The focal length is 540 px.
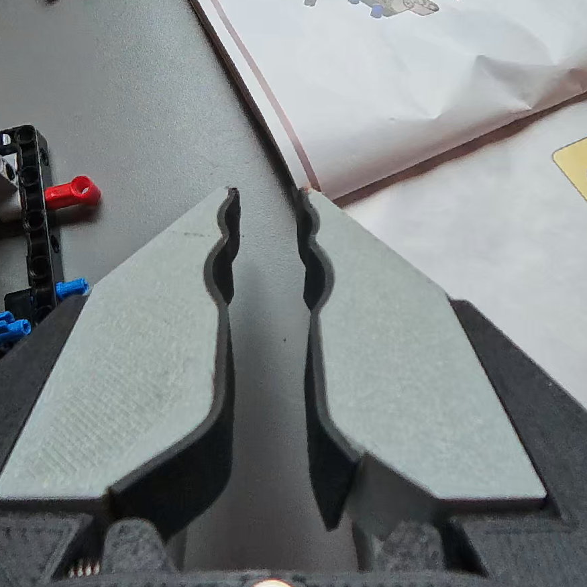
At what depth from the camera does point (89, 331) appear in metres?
0.087

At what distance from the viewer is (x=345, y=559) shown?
0.475 feet

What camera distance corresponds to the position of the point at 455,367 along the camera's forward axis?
0.084 m

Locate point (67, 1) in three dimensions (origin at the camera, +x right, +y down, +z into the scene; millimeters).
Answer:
(-91, -117, 201)

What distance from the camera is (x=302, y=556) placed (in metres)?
0.145

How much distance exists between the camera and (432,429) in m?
0.075

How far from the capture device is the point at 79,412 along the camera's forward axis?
0.075m

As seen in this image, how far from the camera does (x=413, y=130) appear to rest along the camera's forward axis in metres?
0.163

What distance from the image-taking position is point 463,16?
179 mm

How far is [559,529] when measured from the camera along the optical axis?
65 millimetres
